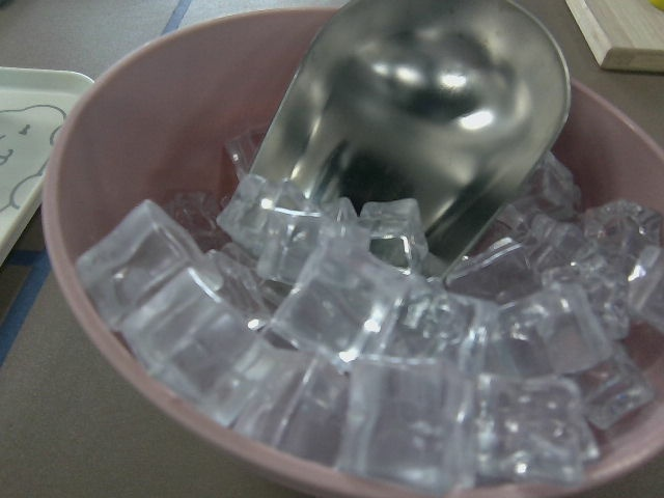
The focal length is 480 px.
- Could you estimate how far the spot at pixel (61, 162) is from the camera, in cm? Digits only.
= 14.9
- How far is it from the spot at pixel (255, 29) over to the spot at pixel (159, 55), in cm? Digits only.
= 4.6
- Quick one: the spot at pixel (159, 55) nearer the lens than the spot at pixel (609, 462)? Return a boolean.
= false
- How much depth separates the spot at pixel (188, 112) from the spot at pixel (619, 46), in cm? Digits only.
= 15.3
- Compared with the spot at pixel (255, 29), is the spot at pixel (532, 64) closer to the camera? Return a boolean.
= true
